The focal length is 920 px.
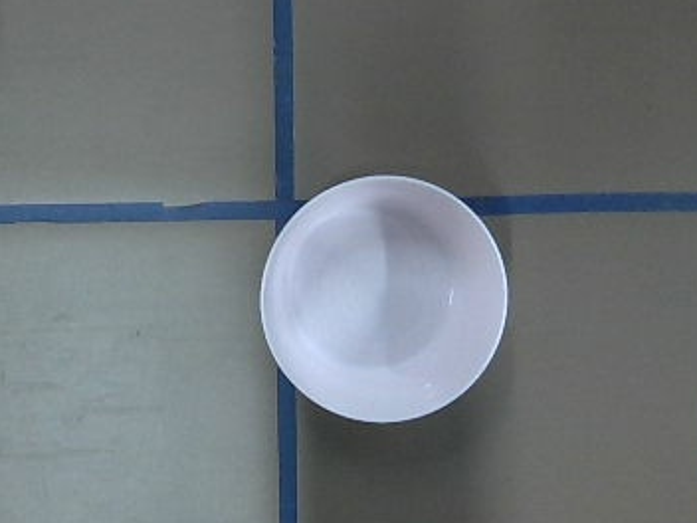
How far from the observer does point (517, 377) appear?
50.4 centimetres

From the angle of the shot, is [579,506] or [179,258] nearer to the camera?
[179,258]

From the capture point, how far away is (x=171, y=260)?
0.476 meters

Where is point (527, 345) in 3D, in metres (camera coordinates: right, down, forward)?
(0.095, 0.045, 0.502)

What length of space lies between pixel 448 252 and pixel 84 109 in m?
0.201

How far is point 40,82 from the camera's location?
458mm

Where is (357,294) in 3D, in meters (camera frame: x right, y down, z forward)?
(0.004, 0.017, 0.487)

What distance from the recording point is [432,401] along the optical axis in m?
0.457

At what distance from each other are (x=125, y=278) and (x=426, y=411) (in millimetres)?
169

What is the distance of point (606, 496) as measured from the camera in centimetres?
51.7

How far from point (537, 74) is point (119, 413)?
0.924 ft

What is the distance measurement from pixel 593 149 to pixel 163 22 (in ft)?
0.760

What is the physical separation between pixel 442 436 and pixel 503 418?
0.112 ft

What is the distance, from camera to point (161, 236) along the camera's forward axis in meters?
0.474

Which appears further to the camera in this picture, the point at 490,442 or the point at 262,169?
the point at 490,442

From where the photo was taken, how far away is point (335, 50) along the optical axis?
47.3cm

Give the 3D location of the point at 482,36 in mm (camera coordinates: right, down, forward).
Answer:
(68, -115, 480)

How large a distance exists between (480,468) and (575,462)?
52mm

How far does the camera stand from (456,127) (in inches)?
19.07

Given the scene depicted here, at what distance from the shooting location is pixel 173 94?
0.466 metres
